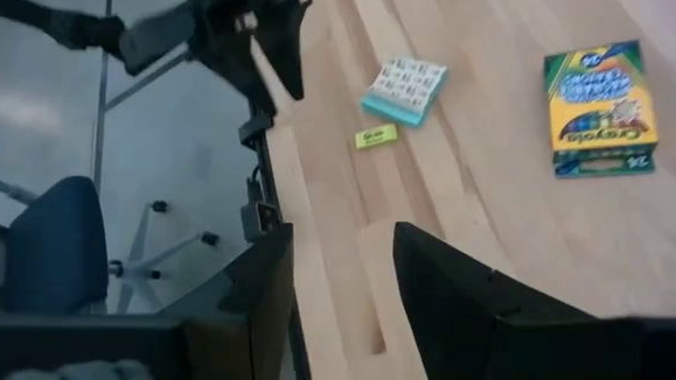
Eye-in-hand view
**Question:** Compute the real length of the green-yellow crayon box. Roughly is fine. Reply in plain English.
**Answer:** The object referred to as the green-yellow crayon box is roughly 114 mm long.

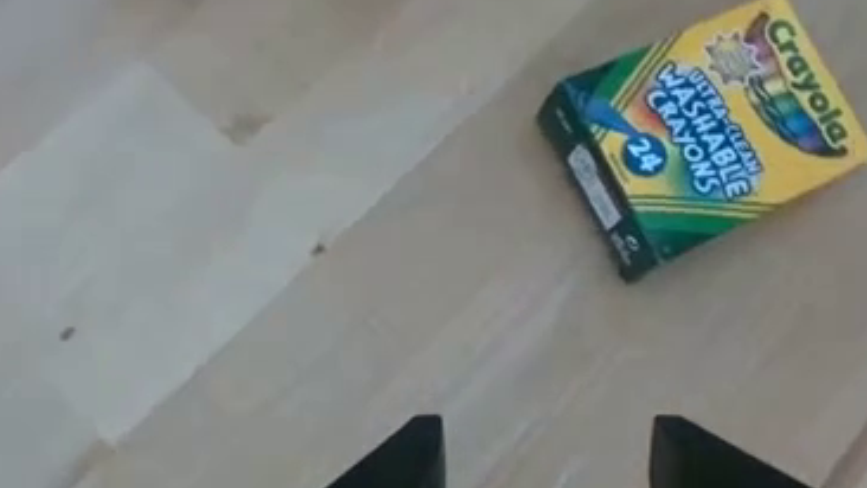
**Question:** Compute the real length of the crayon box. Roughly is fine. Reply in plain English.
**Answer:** The object referred to as the crayon box is roughly 102 mm long.

